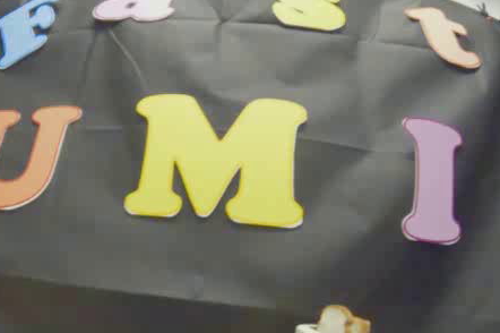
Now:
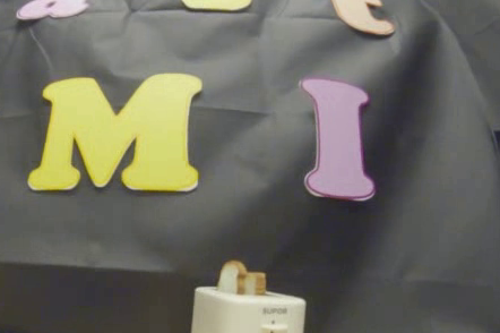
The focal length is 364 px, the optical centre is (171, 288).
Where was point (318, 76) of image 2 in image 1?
[418, 114]
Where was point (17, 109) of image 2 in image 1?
[105, 121]
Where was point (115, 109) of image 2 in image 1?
[218, 134]
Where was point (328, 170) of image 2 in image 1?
[423, 214]
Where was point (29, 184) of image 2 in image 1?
[126, 207]
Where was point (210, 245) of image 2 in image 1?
[309, 282]
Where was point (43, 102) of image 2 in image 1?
[137, 118]
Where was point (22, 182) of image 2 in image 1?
[117, 205]
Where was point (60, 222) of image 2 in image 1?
[159, 250]
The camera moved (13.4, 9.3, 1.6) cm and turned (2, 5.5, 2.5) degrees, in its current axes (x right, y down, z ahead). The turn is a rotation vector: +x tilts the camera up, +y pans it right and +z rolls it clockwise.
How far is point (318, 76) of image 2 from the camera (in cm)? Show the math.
Match in image 1: (418, 114)
Lens distortion: too large to triangulate
Depth by eye ~ 63.8 cm
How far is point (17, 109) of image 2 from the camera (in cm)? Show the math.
Match in image 1: (105, 121)
Lens distortion: too large to triangulate
Depth by eye ~ 72.8 cm
